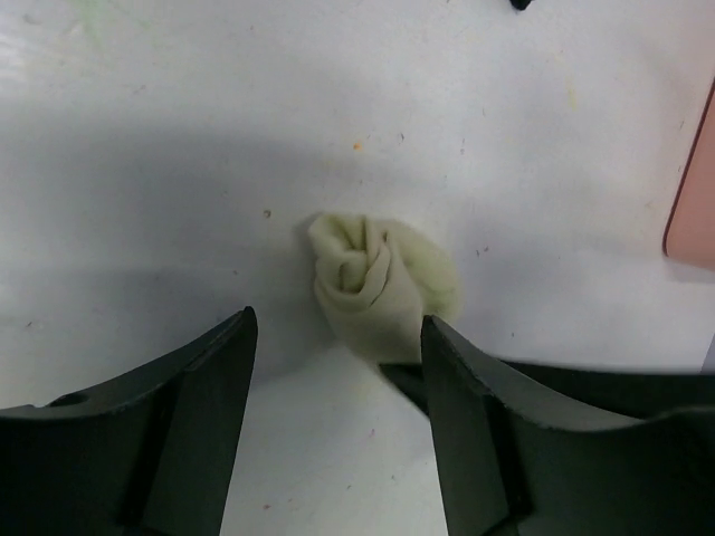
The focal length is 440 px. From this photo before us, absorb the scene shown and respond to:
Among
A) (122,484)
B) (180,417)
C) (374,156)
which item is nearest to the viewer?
(122,484)

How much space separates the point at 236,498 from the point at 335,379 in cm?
6.2

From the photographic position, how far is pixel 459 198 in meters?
0.205

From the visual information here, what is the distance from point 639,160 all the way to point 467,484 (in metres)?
0.294

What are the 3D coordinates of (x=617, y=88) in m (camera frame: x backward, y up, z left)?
(-0.256, 0.108, -0.155)

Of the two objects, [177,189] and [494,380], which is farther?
[177,189]

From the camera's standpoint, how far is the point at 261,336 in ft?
0.536

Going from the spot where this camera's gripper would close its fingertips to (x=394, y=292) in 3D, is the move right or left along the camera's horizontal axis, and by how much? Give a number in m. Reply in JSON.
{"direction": "right", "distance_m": 0.020}

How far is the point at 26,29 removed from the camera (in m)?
0.104

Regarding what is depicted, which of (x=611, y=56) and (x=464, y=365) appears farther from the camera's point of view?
(x=611, y=56)

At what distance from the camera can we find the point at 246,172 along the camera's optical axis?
5.66 inches

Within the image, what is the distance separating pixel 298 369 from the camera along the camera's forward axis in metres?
0.178

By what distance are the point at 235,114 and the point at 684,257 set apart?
378 mm

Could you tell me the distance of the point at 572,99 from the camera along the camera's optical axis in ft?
0.768

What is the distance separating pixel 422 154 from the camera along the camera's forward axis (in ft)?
0.606

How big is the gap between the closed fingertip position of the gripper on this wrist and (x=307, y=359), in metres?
0.037

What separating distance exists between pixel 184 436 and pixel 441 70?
0.533ft

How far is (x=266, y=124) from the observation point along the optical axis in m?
0.143

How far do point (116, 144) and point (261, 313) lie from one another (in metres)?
0.072

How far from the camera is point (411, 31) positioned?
6.52 inches

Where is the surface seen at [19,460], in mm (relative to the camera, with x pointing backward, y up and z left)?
(-50, -22, 39)

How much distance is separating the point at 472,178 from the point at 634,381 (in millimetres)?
111

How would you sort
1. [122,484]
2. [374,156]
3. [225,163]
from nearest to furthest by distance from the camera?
[122,484] → [225,163] → [374,156]

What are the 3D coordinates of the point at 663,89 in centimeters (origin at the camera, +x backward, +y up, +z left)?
(-28.7, 12.0, -20.4)

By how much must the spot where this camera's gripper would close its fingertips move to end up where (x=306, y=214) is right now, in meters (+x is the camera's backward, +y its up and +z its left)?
(-0.011, 0.038, 0.012)

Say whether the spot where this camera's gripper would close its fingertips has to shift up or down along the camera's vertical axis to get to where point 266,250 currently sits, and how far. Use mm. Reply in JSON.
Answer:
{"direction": "up", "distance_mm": 25}

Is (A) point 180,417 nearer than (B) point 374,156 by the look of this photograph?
Yes
